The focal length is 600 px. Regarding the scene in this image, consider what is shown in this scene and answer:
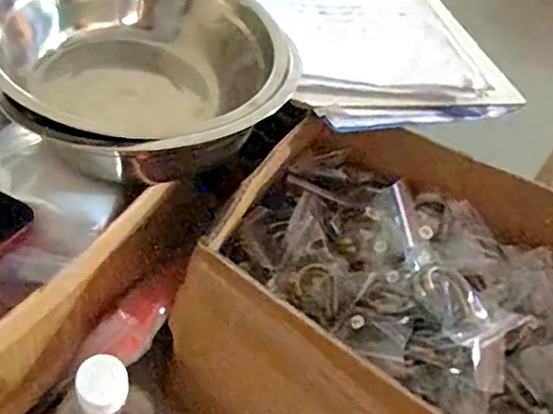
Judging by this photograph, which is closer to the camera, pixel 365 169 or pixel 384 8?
pixel 365 169

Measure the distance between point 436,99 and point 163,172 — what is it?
0.837ft

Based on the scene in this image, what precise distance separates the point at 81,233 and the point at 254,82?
182 mm

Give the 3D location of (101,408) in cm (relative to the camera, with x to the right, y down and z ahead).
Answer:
(-10.6, 12.0, 36.5)

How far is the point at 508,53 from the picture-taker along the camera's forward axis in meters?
1.456

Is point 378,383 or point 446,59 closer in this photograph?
point 378,383

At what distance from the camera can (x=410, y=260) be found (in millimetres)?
511

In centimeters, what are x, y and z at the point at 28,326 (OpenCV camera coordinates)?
(-15.8, 7.7, 37.4)

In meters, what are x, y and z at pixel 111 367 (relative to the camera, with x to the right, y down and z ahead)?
(-0.103, 0.099, 0.375)

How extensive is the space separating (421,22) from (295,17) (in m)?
0.137

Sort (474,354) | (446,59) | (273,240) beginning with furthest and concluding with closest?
(446,59)
(273,240)
(474,354)

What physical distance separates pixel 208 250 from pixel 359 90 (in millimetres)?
212

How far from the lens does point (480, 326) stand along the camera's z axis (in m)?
0.474

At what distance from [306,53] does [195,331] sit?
26.9 cm

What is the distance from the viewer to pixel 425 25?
644 millimetres

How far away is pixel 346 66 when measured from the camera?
1.830 ft

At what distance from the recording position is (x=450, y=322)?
18.50 inches

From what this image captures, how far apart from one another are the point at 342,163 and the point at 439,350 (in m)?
0.169

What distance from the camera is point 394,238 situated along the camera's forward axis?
52.3cm

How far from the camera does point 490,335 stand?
0.470m

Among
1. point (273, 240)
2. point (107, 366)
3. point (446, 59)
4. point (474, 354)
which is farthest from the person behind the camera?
point (446, 59)

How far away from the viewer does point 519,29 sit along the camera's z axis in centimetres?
143.2

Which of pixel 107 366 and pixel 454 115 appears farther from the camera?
pixel 454 115
